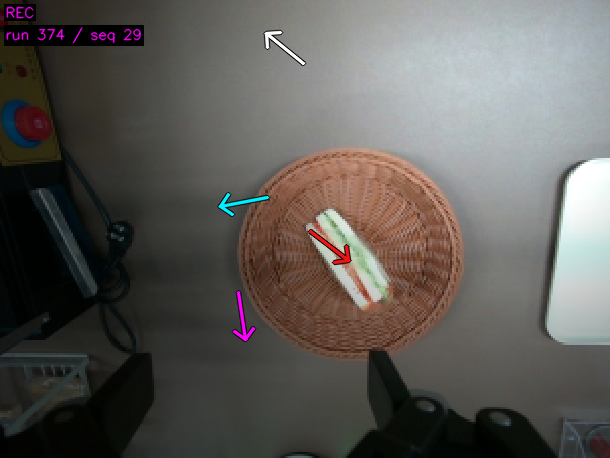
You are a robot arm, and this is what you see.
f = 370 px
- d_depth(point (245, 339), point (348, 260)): 0.15 metres.
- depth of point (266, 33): 0.47 metres.
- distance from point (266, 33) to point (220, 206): 0.24 metres.
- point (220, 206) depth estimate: 0.54 metres.
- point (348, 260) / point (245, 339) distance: 0.25 metres.
